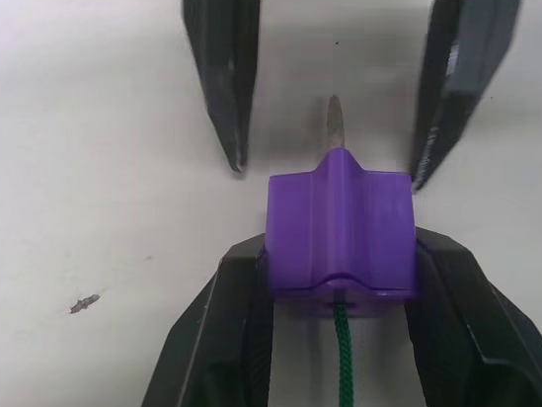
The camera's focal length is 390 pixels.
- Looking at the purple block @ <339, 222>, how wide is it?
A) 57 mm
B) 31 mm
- B
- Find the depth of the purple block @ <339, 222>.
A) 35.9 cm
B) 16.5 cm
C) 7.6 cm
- C
